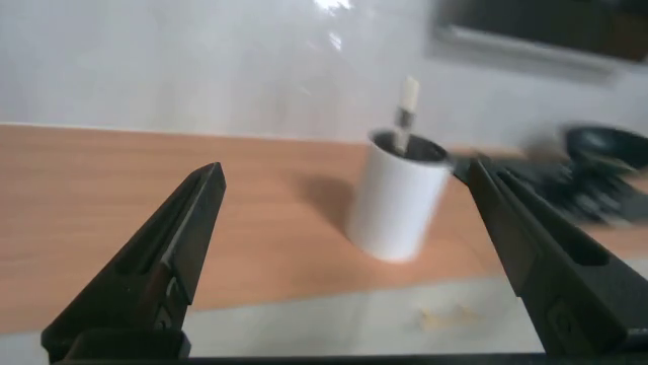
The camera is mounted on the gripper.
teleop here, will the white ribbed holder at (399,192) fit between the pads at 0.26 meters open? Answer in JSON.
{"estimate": true}
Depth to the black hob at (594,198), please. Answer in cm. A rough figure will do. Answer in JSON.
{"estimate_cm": 92}
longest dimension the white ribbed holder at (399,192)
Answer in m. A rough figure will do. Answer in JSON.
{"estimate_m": 0.23}
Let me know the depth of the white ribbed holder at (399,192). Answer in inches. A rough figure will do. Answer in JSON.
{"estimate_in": 21}
